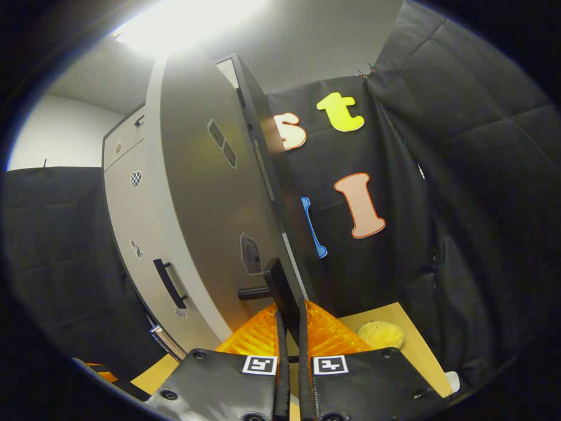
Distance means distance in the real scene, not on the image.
[request] What is the direct line distance between pixel [360, 149] and pixel [399, 181]? Answer in a sentence.
[reply] They're about 25.1 cm apart.
[request] Given pixel [256, 360] and pixel [360, 149], return the one closer to the camera. Answer in a sentence.
[reply] It looks like pixel [256, 360] is nearer.
[request] Note to self: check how much farther pixel [385, 115] is from the camera than pixel [424, 345]. Tell me briefly.
[reply] 42.3 cm more distance.
[request] Where along the depth axis is pixel [399, 181], counting from the camera? Answer in a sentence.
[reply] It's about 78.3 cm away.
[request] Where along the depth axis is pixel [410, 128], counting from the camera? Answer in a sentence.
[reply] I'd estimate 64.1 cm.
[request] Can you tell how far pixel [389, 350] is from the camera? Tell me briefly.
[reply] Approximately 5.4 cm.
[request] how far is it pixel [424, 345] to pixel [410, 128]
Tell me briefly.
[reply] About 97.3 cm.
[request] Can you measure pixel [256, 360] to pixel [389, 350]? Answer in a sentence.
[reply] The distance is about 5.8 cm.
